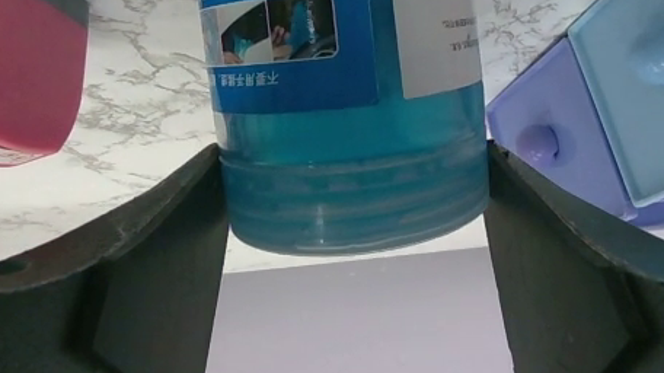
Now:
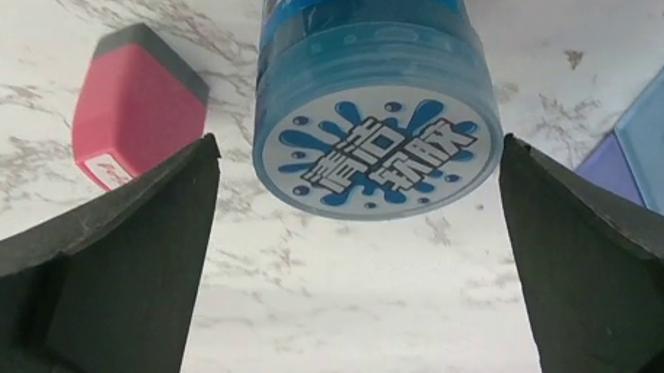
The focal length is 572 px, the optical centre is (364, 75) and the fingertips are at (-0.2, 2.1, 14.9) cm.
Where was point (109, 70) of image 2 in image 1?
out of view
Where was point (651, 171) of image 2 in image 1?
[608, 81]
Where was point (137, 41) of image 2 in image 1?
out of view
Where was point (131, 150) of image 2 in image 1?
out of view
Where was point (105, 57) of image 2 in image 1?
out of view
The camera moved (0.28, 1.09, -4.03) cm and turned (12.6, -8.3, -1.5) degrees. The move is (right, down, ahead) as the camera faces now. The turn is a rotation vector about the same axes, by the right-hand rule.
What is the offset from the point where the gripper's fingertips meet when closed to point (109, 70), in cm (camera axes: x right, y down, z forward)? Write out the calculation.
Same point in image 1: out of view, so can't triangulate
Depth by eye ≈ 18.7 cm
Right of the camera = (x − centre x) × depth / focal length = (109 − 364) × 18.7 / 572 = -8.3 cm
Down from the camera = (y − centre y) × depth / focal length = (70 − 75) × 18.7 / 572 = -0.2 cm
From the fingertips = (right, down, depth) − fingertips = (-8.3, -0.2, 18.7) − (-0.2, 2.1, 14.9) = (-8.1, -2.3, 3.8) cm
Between the fingers? no
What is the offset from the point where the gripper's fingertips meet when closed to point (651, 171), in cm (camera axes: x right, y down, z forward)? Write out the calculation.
Same point in image 1: (608, 81)
Lens distortion: small
With the camera's turn undone = (608, 81) rotated by (-12.6, 8.3, 1.5) degrees = (721, 223)
Disparity in x = 721 − 651 = 70 px
Pixels from centre = 721 − 364 = 357 px
Depth = (focal length × move right − pixels from centre × move ahead) / disparity = (572 × 0.28 − 357 × (-4.03)) / 70 = (160.16 − (-1438.71)) / 70 = 1598.87 / 70 = 22.8 cm
Right of the camera = (x − centre x) × depth / focal length = (651 − 364) × 22.8 / 572 = 11.4 cm
Down from the camera = (y − centre y) × depth / focal length = (171 − 75) × 22.8 / 572 = 3.8 cm
From the fingertips = (right, down, depth) − fingertips = (11.4, 3.8, 22.8) − (-0.2, 2.1, 14.9) = (11.6, 1.7, 7.9) cm
Between the fingers? no
